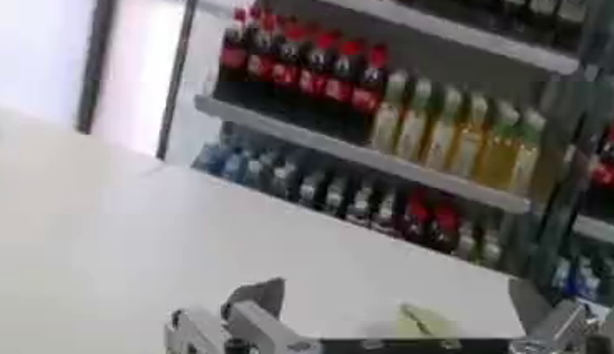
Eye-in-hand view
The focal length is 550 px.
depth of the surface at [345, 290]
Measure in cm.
It's 54.3 centimeters away.
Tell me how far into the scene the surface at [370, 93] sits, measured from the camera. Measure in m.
1.371 meters or so.
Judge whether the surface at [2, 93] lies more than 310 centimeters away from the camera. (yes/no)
no
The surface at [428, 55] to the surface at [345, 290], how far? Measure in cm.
It's about 118.9 centimeters.
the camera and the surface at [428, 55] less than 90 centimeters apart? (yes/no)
no
